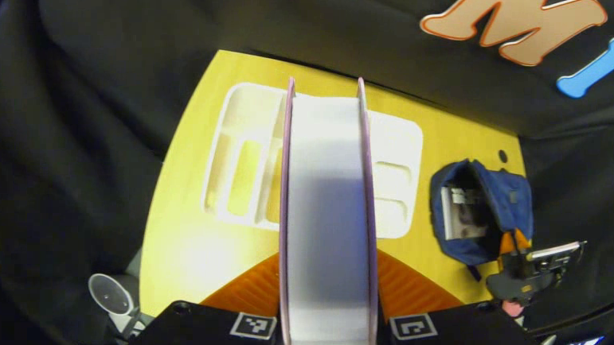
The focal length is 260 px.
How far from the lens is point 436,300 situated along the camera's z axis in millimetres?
83

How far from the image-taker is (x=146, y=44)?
1.270 ft

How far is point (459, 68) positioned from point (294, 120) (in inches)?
19.55

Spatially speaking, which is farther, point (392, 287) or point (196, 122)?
point (196, 122)

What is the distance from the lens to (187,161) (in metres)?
0.501

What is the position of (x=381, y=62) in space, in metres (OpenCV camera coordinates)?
(0.157, -0.267, 0.481)

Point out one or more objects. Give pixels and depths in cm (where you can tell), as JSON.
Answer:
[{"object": "thick book", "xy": [326, 215], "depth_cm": 11.2}, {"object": "white bookshelf", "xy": [237, 159], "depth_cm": 52.2}, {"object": "yellow table", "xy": [181, 238], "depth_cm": 45.8}, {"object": "blue schoolbag", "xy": [500, 199]}]

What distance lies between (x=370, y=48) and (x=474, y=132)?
0.507m

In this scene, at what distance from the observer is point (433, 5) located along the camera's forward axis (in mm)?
281

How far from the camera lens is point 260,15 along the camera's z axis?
1.252 ft

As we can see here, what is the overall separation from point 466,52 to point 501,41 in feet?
0.268

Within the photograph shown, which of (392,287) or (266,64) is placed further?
(266,64)

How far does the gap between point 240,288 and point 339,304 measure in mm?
44

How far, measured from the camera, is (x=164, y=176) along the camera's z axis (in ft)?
1.573

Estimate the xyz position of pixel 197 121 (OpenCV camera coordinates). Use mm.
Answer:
(-247, -123, 521)

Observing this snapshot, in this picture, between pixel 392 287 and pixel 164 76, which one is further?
pixel 164 76

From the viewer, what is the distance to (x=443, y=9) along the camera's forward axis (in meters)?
0.283

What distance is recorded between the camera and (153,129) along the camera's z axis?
0.667m
